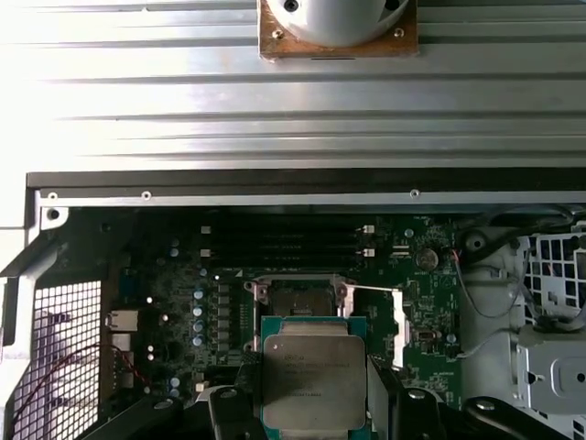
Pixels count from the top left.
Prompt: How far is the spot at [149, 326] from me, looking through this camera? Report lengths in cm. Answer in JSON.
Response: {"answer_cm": 32.7}

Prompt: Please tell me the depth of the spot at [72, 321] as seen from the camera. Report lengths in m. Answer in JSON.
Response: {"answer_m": 0.259}

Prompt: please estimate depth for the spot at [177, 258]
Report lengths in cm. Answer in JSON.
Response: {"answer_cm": 33.3}

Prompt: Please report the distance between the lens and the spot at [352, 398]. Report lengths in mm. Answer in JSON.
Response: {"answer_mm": 149}

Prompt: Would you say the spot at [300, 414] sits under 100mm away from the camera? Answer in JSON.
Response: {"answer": false}

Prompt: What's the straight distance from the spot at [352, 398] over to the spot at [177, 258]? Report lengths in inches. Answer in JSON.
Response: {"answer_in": 9.0}

